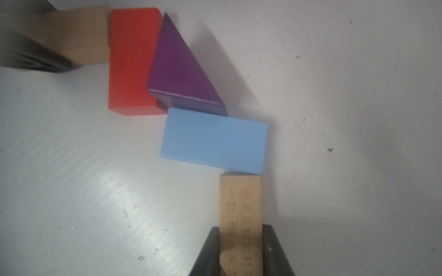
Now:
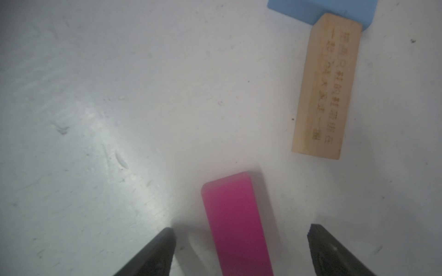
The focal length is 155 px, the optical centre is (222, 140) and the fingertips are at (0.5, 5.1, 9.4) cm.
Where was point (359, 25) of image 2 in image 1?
[257, 178]
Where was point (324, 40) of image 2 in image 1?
[223, 202]
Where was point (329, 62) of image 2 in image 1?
[232, 223]
